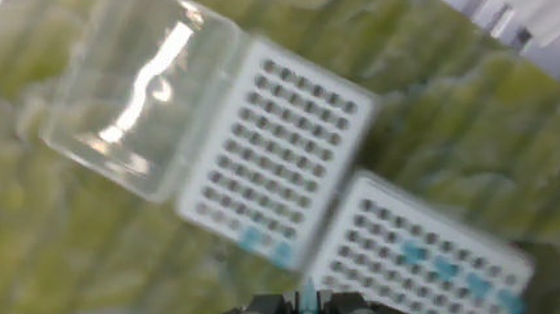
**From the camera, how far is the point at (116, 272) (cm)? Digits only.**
42.5

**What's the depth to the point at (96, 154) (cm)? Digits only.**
41.4

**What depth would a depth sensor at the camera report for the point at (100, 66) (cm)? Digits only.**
40.6

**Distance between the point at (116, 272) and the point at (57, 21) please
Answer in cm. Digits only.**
17.5

